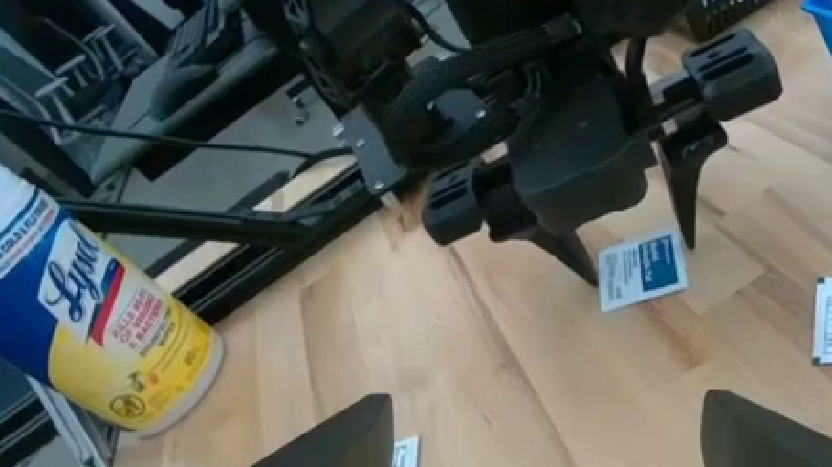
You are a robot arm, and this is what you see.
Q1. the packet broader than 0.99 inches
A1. yep

